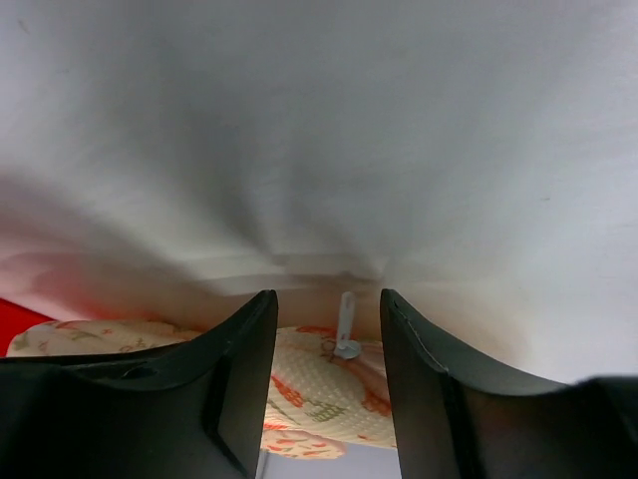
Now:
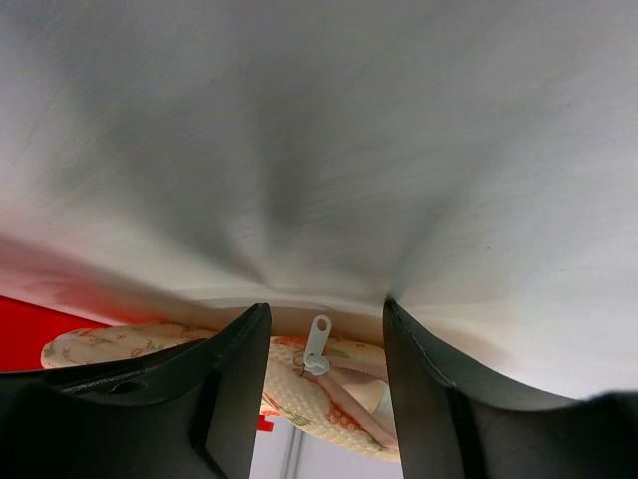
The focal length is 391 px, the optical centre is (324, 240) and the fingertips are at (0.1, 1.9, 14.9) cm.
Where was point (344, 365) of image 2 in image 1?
[374, 350]
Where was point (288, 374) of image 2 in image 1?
[316, 361]
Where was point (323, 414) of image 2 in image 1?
[359, 402]
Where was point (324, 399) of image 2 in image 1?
[359, 385]
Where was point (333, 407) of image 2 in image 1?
[369, 394]
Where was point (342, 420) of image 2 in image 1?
[380, 407]
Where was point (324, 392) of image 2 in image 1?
[358, 378]
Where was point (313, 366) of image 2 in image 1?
[344, 348]
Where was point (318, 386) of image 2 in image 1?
[350, 372]
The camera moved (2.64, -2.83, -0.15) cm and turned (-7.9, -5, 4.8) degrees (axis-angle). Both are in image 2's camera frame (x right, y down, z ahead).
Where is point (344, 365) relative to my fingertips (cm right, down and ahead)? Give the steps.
In image 1: (374, 350)
Lens distortion: small
Corrected for the turn = (374, 350) rotated by (7.9, 5, -4.8) degrees = (414, 289)
Disparity in y = 289 - 365 = -76 px
Pixels from centre = 289 - 240 = 49 px
Depth = (focal length * move down - pixels from centre * move ahead) / disparity = (391 * (-2.83) - 49 * (-0.15)) / (-76) = (-1106.53 - (-7.35)) / (-76) = -1099.18 / (-76) = 14.5 cm
Right of the camera = (x - centre x) * depth / focal length = (344 - 324) * 14.5 / 391 = 0.7 cm
Down from the camera = (y - centre y) * depth / focal length = (365 - 240) * 14.5 / 391 = 4.6 cm
Offset = (right, down, depth) - fingertips = (0.7, 4.6, 14.5) - (0.1, 1.9, 14.9) = (0.6, 2.7, -0.4) cm
Is that point where the fingertips would close? maybe
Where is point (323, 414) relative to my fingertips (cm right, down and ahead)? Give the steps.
In image 1: (359, 402)
Lens distortion: small
Corrected for the turn = (359, 402) rotated by (7.9, 5, -4.8) degrees = (402, 339)
Disparity in x = 402 - 323 = 79 px
Pixels from centre = 402 - 324 = 78 px
Depth = (focal length * move right - pixels from centre * move ahead) / disparity = (391 * 2.64 - 78 * (-0.15)) / 79 = (1032.24 - (-11.7)) / 79 = 1043.94 / 79 = 13.2 cm
Right of the camera = (x - centre x) * depth / focal length = (323 - 324) * 13.2 / 391 = 0.0 cm
Down from the camera = (y - centre y) * depth / focal length = (414 - 240) * 13.2 / 391 = 5.9 cm
Offset = (right, down, depth) - fingertips = (0.0, 5.9, 13.2) - (0.1, 1.9, 14.9) = (-0.1, 4.0, -1.7) cm
Is that point where the fingertips would close? maybe
